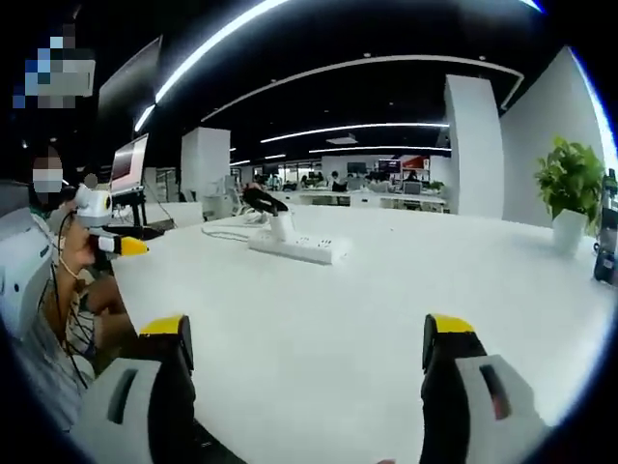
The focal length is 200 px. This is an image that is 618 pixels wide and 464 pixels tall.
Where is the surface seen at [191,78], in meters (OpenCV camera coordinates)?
(-1.909, -2.482, 2.230)

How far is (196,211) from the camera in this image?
2.13m

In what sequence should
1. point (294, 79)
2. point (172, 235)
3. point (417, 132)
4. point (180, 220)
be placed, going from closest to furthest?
point (172, 235) < point (180, 220) < point (294, 79) < point (417, 132)

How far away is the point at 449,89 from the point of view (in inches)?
68.72

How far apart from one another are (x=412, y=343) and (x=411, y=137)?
542.1 centimetres

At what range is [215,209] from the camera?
4048 millimetres

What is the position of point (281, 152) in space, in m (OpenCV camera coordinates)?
(-0.698, -2.026, 4.999)

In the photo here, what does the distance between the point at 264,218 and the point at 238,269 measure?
1.319 feet

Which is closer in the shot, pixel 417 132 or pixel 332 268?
pixel 332 268

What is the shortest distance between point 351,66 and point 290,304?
3272 millimetres

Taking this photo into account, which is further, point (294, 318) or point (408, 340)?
point (294, 318)

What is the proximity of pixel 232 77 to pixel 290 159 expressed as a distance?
8.857 feet

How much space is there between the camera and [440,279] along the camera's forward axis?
0.836 ft

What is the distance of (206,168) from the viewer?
13.958 feet

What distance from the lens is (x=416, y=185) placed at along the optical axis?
12.566 ft

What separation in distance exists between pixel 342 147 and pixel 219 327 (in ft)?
17.12

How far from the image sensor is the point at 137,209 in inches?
30.90

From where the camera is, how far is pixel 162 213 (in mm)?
1749

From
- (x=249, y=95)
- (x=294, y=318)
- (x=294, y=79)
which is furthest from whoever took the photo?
(x=249, y=95)

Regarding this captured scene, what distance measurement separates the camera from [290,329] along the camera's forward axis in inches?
7.21

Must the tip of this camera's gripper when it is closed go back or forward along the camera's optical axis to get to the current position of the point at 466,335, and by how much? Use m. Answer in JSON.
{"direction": "back", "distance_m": 0.060}

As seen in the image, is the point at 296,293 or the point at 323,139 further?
the point at 323,139

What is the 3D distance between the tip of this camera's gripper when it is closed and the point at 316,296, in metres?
0.12

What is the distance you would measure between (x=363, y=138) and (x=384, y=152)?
653 mm

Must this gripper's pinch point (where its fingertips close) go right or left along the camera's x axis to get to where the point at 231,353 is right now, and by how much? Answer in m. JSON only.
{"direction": "left", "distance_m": 0.078}

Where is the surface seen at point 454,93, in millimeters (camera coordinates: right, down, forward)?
(1904, -1792, 1686)

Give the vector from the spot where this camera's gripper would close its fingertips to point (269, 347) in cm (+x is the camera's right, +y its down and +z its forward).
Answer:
(-4.5, 4.7, 2.9)
